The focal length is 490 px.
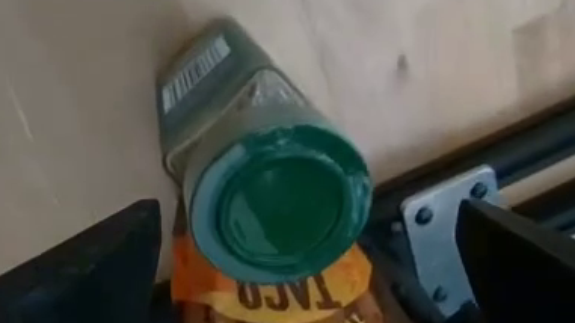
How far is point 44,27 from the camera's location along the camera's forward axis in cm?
18.4

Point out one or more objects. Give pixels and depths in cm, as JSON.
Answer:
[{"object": "packet", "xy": [293, 320], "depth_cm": 15.5}, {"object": "green-lid jar", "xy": [270, 177], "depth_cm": 11.5}]

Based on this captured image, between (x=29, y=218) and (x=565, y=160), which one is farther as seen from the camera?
(x=565, y=160)

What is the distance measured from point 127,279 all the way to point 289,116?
0.172 ft

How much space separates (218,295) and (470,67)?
0.539 feet

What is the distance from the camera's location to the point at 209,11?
0.648 ft

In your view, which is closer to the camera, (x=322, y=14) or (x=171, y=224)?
(x=322, y=14)

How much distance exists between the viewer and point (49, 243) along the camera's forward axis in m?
0.225

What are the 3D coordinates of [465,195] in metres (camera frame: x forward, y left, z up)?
(0.244, -0.087, -0.016)

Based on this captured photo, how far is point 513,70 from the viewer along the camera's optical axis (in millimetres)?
248

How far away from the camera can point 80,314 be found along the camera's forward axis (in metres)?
0.066

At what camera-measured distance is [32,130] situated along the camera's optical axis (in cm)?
20.0

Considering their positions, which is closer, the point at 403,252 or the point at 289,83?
the point at 289,83

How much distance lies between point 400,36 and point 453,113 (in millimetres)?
53

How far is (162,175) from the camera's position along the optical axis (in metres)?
0.224

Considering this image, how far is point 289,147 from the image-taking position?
0.113 metres

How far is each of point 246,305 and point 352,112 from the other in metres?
0.113

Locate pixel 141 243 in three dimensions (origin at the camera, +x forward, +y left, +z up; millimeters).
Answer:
(89, 27, -15)
